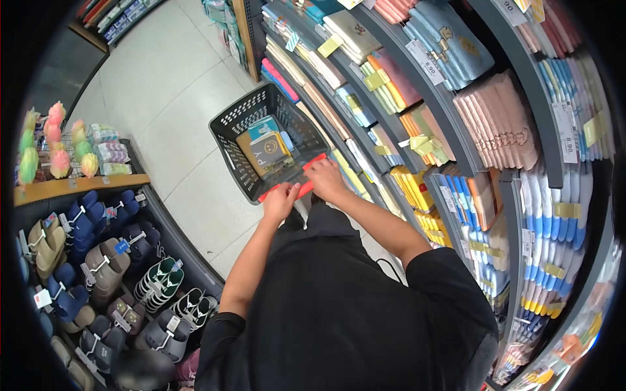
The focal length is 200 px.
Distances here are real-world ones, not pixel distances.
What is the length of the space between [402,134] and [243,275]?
56.5 centimetres

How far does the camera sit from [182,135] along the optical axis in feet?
4.199

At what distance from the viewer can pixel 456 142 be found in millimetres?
340

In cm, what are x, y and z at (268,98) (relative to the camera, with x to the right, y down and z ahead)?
(-28.9, -56.4, 98.6)

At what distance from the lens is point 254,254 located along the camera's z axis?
431 mm

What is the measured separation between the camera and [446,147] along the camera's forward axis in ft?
1.465

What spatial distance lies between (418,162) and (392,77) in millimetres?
279

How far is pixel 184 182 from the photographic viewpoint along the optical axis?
1.337m

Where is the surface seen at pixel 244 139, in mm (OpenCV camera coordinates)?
(-530, -420, 1272)

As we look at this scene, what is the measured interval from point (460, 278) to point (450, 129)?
0.290m

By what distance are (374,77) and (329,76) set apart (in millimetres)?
251

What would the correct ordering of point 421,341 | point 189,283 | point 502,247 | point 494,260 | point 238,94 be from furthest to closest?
point 238,94 → point 189,283 → point 494,260 → point 502,247 → point 421,341

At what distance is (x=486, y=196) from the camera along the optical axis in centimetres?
41.5

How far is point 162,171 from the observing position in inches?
50.77

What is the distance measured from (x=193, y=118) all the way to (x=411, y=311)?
1.760m

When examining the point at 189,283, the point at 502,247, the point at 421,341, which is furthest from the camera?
the point at 189,283

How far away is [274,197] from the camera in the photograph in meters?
0.514

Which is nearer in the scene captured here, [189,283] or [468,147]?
[468,147]

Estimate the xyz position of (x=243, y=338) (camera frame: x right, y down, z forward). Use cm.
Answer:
(-11.3, 20.1, 22.3)

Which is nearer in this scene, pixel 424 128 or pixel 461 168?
pixel 461 168

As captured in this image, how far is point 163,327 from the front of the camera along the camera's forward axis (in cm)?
62.7

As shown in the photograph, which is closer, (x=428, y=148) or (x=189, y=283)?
(x=428, y=148)

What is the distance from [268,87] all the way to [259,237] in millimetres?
788
